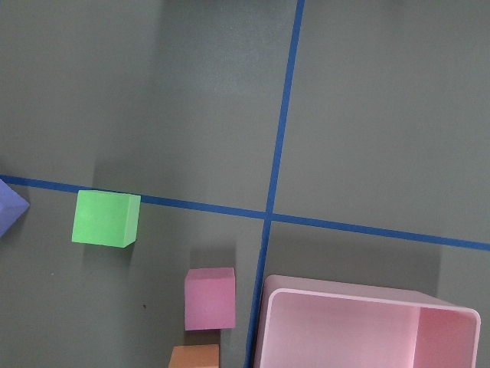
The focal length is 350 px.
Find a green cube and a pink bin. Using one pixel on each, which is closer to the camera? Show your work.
Green cube: at (106, 215), depth ≈ 41.1 cm
Pink bin: at (318, 323), depth ≈ 48.7 cm
Depths: 41.1 < 48.7
Closer: green cube
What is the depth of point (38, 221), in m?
0.463
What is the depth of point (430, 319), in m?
0.474
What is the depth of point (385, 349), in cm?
49.2
